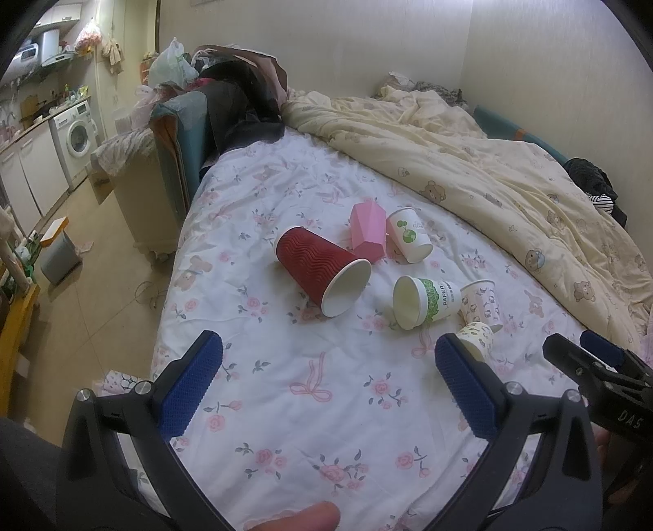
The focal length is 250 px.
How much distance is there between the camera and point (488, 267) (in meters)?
0.426

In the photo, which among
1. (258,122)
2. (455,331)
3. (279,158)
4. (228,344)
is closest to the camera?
(228,344)

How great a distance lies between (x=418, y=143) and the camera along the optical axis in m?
0.735

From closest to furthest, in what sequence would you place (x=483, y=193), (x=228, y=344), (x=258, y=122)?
(x=228, y=344), (x=483, y=193), (x=258, y=122)

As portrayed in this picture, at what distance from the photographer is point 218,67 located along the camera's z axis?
2.496 ft

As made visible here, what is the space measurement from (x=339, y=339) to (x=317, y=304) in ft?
0.190

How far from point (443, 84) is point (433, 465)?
196.7cm

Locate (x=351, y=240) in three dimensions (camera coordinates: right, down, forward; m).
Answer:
(0.042, -0.039, 0.449)

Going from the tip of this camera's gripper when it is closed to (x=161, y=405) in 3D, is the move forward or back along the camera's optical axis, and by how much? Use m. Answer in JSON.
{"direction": "back", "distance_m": 0.073}

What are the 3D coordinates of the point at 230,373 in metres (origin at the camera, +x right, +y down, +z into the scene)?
(-0.112, 0.127, 0.253)

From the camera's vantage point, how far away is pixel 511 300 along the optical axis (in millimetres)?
371

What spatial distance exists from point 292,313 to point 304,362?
7.1cm

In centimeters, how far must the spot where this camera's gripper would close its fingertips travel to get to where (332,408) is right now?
16.8

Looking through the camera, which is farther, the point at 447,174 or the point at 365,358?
the point at 447,174

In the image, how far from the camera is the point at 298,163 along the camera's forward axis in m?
0.622

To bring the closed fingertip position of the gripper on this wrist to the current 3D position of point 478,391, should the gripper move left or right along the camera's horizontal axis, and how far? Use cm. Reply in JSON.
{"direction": "right", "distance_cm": 5.3}

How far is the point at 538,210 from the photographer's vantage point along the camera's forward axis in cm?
52.8

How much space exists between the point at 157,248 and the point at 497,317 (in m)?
1.112

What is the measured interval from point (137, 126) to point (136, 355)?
797mm

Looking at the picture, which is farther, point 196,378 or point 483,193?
point 483,193

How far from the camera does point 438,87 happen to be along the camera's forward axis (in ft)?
4.067

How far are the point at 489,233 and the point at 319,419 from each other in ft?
1.654

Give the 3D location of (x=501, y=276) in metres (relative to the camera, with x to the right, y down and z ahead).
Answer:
(0.340, 0.028, 0.409)

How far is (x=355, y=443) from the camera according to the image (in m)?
0.214

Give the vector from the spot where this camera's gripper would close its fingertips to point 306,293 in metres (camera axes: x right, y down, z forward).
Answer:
(-0.028, 0.005, 0.197)

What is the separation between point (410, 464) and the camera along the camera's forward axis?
0.196m
